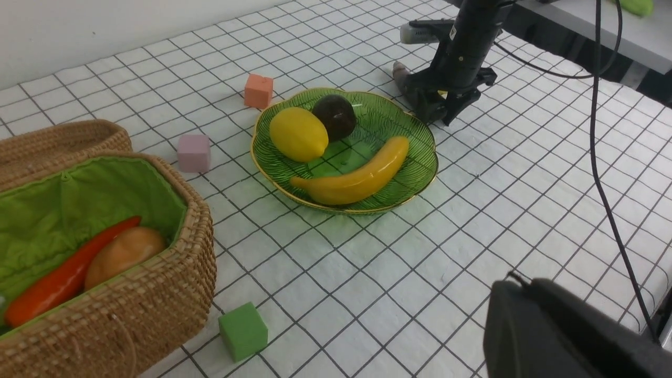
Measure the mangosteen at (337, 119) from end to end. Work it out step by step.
Actual size: about 6.4 cm
Edge pixels: (324, 96), (347, 136)
Size in pixels = sqrt((347 - 324)^2 + (136 - 96)^2) = 46 px
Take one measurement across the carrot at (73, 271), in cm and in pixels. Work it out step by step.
Actual size: about 2.7 cm
Edge pixels: (65, 261), (83, 283)
Size in pixels = sqrt((83 - 65)^2 + (283 - 261)^2) = 28 px
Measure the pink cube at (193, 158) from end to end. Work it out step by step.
Actual size: about 5.0 cm
Edge pixels: (193, 134), (193, 172)
Size in pixels = 172 - 134 = 38 px
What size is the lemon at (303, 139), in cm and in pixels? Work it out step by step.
Actual size: about 8.0 cm
Edge pixels: (277, 113), (320, 156)
Size in pixels = sqrt((320 - 277)^2 + (156 - 113)^2) = 61 px
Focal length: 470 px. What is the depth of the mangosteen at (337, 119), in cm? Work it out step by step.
Depth = focal length * actual size / size in pixels = 470 * 6.4 / 46 = 65.4 cm
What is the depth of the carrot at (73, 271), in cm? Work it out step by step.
Depth = focal length * actual size / size in pixels = 470 * 2.7 / 28 = 45.3 cm
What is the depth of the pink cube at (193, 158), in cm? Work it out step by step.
Depth = focal length * actual size / size in pixels = 470 * 5.0 / 38 = 61.8 cm
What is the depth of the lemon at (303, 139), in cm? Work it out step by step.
Depth = focal length * actual size / size in pixels = 470 * 8.0 / 61 = 61.6 cm
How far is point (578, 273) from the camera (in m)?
0.586
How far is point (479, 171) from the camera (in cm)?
70.3
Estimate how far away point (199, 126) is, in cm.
70.6
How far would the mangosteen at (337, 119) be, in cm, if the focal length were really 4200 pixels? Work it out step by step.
Depth = focal length * actual size / size in pixels = 4200 * 6.4 / 46 = 584.3 cm
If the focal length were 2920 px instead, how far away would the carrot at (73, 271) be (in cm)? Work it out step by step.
Depth = focal length * actual size / size in pixels = 2920 * 2.7 / 28 = 281.6 cm
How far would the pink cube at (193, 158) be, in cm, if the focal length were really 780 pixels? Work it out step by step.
Depth = focal length * actual size / size in pixels = 780 * 5.0 / 38 = 102.6 cm
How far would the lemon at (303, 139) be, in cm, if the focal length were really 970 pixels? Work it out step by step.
Depth = focal length * actual size / size in pixels = 970 * 8.0 / 61 = 127.2 cm
